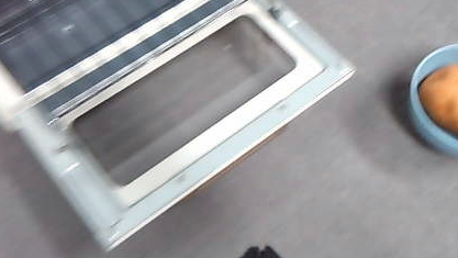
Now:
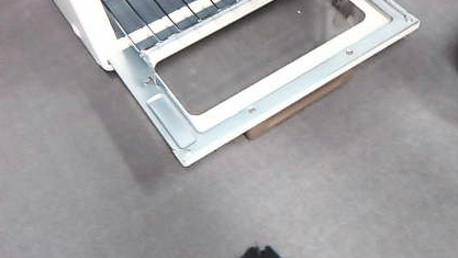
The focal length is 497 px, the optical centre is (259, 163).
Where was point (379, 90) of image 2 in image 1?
[315, 138]
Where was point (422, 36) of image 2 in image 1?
[356, 77]
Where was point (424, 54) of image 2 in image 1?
[359, 95]
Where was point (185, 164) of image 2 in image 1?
[111, 246]
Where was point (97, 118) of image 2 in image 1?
[9, 181]
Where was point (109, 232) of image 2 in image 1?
out of view
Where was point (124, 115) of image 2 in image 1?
[40, 177]
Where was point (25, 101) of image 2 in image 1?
out of view
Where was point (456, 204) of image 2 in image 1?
out of view
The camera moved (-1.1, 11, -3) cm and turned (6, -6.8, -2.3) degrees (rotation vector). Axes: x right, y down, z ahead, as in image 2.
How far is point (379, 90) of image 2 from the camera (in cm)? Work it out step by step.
Match in image 1: (315, 138)
Lens distortion: small
Corrected for the turn = (315, 138) rotated by (-6, 6.8, 2.3) degrees = (376, 194)
Disparity in y = 194 - 90 = 104 px
Pixels from centre = 194 - 163 = 31 px
Depth = (focal length × move down - pixels from centre × move ahead) / disparity = (497 × 11 - 31 × (-3)) / 104 = (5467 - (-93)) / 104 = 5560 / 104 = 53.5 cm
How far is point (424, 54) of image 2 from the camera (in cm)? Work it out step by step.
Match in image 1: (359, 95)
Lens distortion: small
Corrected for the turn = (359, 95) rotated by (-6, 6.8, 2.3) degrees = (423, 152)
Disparity in y = 152 - 54 = 98 px
Pixels from centre = 152 - 163 = -11 px
Depth = (focal length × move down - pixels from centre × move ahead) / disparity = (497 × 11 - (-11) × (-3)) / 98 = (5467 - 33) / 98 = 5434 / 98 = 55.4 cm
